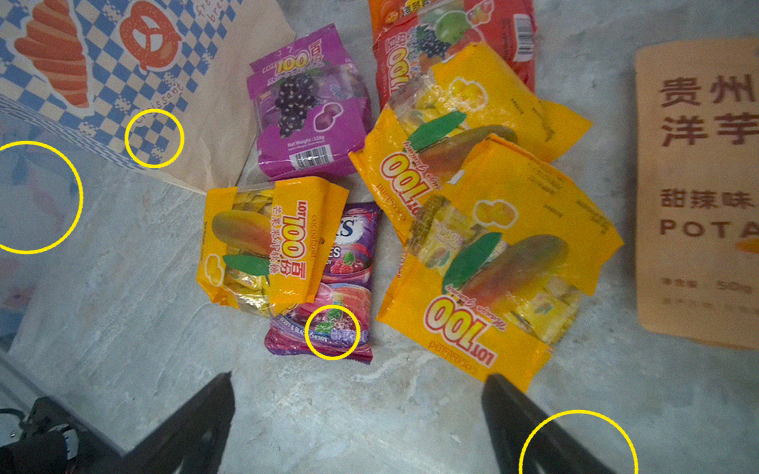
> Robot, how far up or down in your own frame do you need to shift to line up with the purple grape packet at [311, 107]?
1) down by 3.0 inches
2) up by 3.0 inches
2)
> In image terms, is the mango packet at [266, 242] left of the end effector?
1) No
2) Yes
2)
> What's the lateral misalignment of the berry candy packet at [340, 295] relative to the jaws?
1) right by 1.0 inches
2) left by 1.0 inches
2)
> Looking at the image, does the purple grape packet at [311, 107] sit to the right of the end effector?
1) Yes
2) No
2)
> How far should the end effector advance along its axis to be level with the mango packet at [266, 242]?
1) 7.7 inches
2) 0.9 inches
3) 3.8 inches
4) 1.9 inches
1)
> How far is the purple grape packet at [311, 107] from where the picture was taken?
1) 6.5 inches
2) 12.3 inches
2)
